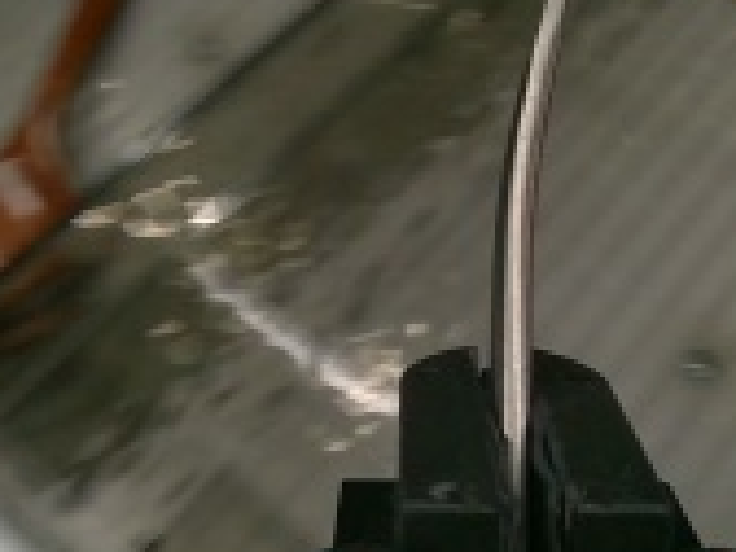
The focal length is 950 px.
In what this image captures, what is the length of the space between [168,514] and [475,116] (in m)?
0.136

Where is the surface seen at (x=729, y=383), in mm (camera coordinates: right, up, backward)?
(87, -26, -225)

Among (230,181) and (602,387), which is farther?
(230,181)

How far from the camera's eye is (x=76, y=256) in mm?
259

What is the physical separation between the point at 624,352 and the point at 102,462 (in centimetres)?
12.9

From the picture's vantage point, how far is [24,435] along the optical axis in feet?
0.764

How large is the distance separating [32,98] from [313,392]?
0.395ft

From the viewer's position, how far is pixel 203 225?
10.25 inches

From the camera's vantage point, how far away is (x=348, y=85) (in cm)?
28.1

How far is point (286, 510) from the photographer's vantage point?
218mm

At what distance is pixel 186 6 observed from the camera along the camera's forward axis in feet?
1.000

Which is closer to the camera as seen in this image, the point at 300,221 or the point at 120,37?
the point at 300,221

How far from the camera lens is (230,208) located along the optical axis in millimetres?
262

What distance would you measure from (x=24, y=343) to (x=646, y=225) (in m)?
0.164

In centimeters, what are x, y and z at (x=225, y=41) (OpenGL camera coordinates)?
(-4.3, 7.0, -29.5)

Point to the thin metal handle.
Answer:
[527,159]

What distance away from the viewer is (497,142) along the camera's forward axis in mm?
265

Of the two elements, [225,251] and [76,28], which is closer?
[225,251]
